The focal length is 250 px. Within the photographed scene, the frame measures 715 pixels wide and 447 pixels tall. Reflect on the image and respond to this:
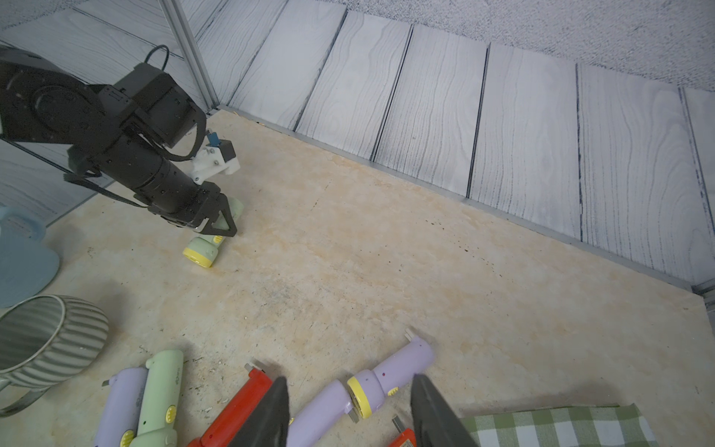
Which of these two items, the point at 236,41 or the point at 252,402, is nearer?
the point at 252,402

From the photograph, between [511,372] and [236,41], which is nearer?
[511,372]

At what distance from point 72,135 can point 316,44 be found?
0.422 metres

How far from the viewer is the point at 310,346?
365mm

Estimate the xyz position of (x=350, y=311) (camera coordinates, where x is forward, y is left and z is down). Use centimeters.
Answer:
(39.3, 0.4, 10.7)

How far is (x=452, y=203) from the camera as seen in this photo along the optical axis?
517 millimetres

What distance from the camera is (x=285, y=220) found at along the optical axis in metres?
0.482

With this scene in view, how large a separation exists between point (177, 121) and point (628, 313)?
696 millimetres

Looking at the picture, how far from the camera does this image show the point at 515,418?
0.305 m

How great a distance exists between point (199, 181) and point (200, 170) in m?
0.016

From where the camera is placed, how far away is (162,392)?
30.6 centimetres

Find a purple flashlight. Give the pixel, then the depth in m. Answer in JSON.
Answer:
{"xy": [390, 365], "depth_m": 0.323}

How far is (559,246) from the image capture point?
46.4cm

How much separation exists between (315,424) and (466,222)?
40.5cm

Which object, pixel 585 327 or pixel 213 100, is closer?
pixel 585 327

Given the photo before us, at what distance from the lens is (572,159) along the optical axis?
40.8 cm

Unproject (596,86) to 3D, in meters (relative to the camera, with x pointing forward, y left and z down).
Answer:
(0.354, -0.344, -0.201)

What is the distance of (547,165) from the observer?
0.429m
